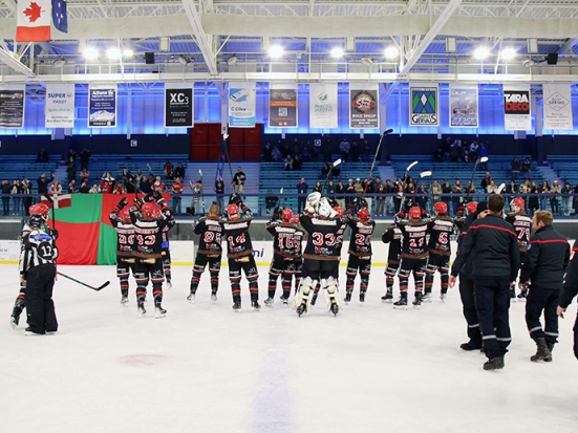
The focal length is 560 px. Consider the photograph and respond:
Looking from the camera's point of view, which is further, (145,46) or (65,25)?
(145,46)

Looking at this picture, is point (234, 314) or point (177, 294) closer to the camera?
point (234, 314)

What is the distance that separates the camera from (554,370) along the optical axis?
5.23 metres

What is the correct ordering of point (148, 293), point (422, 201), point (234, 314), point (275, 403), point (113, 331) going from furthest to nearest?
point (422, 201), point (148, 293), point (234, 314), point (113, 331), point (275, 403)

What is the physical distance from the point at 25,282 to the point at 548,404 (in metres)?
5.84

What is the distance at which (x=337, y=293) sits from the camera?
811 centimetres

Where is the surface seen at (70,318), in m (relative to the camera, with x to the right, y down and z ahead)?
(-3.14, 1.47, 8.05)

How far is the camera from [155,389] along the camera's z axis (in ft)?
15.0

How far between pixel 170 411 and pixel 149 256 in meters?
4.29

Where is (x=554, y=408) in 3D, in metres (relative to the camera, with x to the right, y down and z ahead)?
(1.99, 1.44, 4.14)

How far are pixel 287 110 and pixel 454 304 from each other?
11.3 m

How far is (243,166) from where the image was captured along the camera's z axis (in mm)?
28930

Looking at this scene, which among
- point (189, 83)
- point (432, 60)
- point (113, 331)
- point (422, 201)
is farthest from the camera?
point (432, 60)

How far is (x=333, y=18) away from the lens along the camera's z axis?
15354 millimetres

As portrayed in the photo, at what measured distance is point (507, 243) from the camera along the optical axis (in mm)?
5319

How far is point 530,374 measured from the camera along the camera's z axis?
509 centimetres

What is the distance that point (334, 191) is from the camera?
68.2ft

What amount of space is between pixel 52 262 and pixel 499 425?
5.40 metres

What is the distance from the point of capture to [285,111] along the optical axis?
19228 mm

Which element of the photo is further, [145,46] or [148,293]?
[145,46]

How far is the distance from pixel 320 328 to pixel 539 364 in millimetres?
2757

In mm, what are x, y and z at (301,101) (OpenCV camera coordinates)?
(686, -6249, 30352)

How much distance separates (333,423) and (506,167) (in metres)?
27.7
